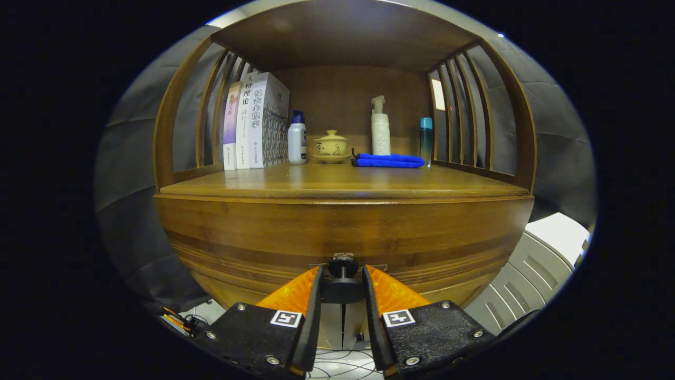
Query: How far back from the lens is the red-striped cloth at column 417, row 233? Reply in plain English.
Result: I can't find the red-striped cloth in this picture.
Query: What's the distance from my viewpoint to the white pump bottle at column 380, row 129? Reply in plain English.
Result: Around 37 cm.
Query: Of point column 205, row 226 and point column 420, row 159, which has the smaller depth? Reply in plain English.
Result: I'd say point column 205, row 226.
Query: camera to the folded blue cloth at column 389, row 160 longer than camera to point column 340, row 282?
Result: Yes
